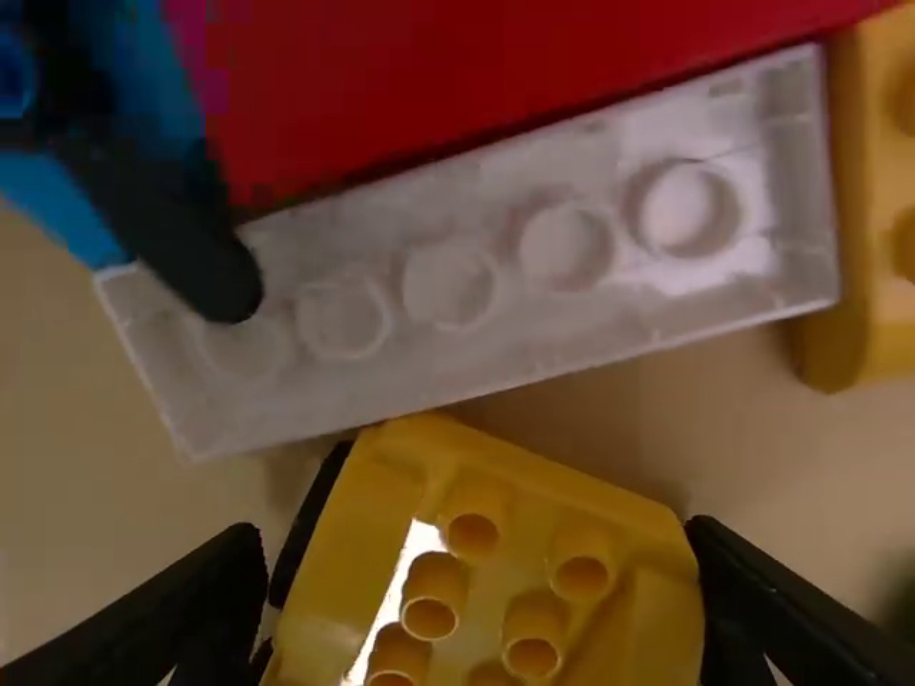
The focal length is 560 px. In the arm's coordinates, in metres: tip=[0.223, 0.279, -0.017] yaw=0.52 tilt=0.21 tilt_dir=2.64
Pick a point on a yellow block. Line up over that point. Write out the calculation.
Yellow block: at (472, 493)
Where the gripper would land: (472, 550)
Error right in the image ≈ 0.002 m
Error up in the image ≈ 0.019 m
Image right, in the arm's axes = (cos(yaw), sin(yaw)) = (cos(0.52), sin(0.52)) = (0.868, 0.497)
Image up, in the arm's axes = (-sin(yaw), cos(yaw)) = (-0.497, 0.868)
Move = error right × image right + error up × image up = 0.002 × (0.868, 0.497) + 0.019 × (-0.497, 0.868) = (-0.008, 0.017) m
New position = tip + move = (0.223, 0.279) + (-0.008, 0.017) = (0.215, 0.296) m
Length of the move = √((-0.008)² + 0.017²) = 0.019 m
Lined up before the move (within 0.02 m)? 0.019 < 0.02, so yes
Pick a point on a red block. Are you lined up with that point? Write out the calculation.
Red block: at (501, 73)
Where the gripper would land: (472, 550)
Error right in the image ≈ 0.006 m
Error up in the image ≈ 0.069 m
Image right, in the arm's axes = (cos(yaw), sin(yaw)) = (cos(0.52), sin(0.52)) = (0.868, 0.497)
Image up, in the arm's axes = (-sin(yaw), cos(yaw)) = (-0.497, 0.868)
Move = error right × image right + error up × image up = 0.006 × (0.868, 0.497) + 0.069 × (-0.497, 0.868) = (-0.029, 0.063) m
New position = tip + move = (0.223, 0.279) + (-0.029, 0.063) = (0.194, 0.342) m
Length of the move = √((-0.029)² + 0.063²) = 0.069 m
Lined up (within 0.02 m)? 0.069 ≥ 0.02, so no
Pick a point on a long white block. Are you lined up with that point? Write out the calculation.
Long white block: at (515, 250)
Where the gripper would land: (472, 550)
Error right in the image ≈ 0.006 m
Error up in the image ≈ 0.052 m
Image right, in the arm's axes = (cos(yaw), sin(yaw)) = (cos(0.52), sin(0.52)) = (0.868, 0.497)
Image up, in the arm's axes = (-sin(yaw), cos(yaw)) = (-0.497, 0.868)
Move = error right × image right + error up × image up = 0.006 × (0.868, 0.497) + 0.052 × (-0.497, 0.868) = (-0.021, 0.048) m
New position = tip + move = (0.223, 0.279) + (-0.021, 0.048) = (0.202, 0.327) m
Length of the move = √((-0.021)² + 0.048²) = 0.052 m
Lined up (within 0.02 m)? 0.052 ≥ 0.02, so no
